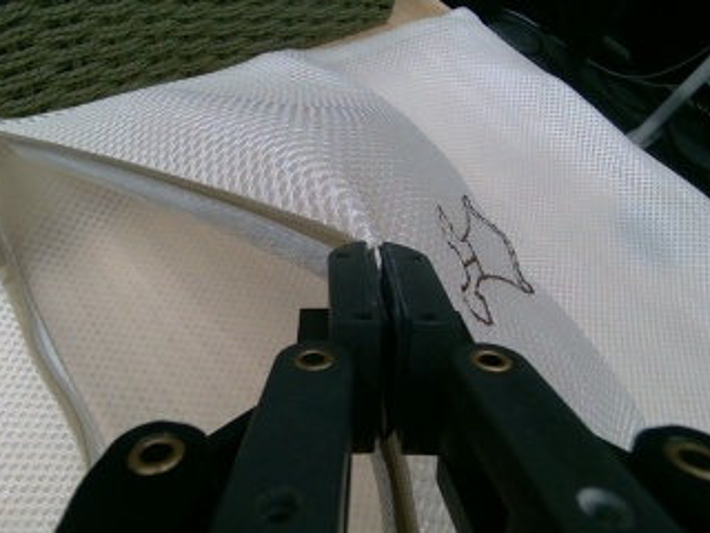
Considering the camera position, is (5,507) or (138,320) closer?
(5,507)

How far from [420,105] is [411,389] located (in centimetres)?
29.8

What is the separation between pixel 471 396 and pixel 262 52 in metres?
0.315

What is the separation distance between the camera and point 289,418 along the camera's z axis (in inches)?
2.40

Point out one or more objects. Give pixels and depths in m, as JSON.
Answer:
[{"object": "bag", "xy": [642, 254], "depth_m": 0.316}, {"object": "zipper track", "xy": [5, 276], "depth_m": 0.209}]

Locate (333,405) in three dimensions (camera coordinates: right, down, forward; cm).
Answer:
(-0.3, 1.8, 6.4)

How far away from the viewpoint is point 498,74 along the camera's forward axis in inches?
14.73

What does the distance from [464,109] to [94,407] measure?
0.298m

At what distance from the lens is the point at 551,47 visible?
1.528 metres

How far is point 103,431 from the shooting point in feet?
0.627

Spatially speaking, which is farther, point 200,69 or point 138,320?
point 200,69

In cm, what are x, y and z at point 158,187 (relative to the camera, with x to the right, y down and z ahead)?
(-6.7, -2.7, 16.0)

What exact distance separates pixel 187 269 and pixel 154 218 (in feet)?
0.111

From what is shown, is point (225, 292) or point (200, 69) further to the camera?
point (200, 69)

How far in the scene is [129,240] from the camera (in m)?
0.235

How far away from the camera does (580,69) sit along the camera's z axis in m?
1.561

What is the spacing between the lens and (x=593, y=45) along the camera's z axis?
4.761ft

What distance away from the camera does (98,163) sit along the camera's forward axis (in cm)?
16.3
